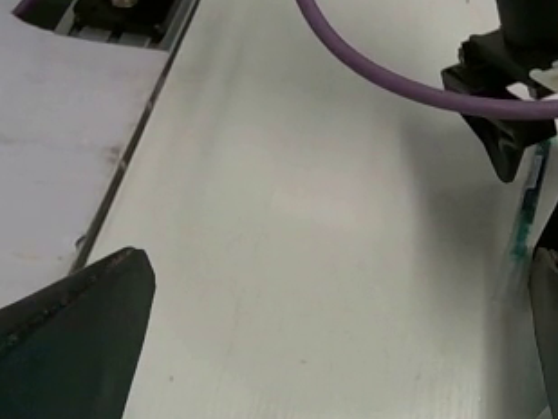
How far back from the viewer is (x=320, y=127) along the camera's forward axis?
0.48m

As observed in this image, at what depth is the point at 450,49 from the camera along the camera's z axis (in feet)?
1.73

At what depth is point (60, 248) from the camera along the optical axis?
1.409 ft

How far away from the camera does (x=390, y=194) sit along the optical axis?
45.0cm

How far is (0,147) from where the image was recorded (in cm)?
47.4

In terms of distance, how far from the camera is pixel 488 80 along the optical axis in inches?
14.72

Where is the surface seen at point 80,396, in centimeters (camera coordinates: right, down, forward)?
(-3.2, 3.0, 12.1)

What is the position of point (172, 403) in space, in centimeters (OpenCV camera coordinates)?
(-5.4, 10.0, 37.7)

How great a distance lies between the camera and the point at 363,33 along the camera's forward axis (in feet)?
1.76

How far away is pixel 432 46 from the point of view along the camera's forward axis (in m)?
0.53

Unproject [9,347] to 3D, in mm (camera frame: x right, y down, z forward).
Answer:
(-35, 18, 99)

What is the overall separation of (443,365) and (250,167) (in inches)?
6.93

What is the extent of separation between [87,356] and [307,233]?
314mm

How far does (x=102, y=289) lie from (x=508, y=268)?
335 millimetres

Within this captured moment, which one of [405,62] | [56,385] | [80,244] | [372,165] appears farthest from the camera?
[405,62]

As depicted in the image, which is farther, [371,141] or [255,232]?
[371,141]

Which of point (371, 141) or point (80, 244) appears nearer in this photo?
point (80, 244)

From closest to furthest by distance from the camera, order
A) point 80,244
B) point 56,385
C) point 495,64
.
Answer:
point 56,385 → point 495,64 → point 80,244

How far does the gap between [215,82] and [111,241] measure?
5.59 inches

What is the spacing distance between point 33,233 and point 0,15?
0.662 ft

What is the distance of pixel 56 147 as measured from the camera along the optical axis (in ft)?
1.55

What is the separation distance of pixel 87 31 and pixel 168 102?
0.312 feet

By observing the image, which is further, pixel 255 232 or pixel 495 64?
pixel 255 232
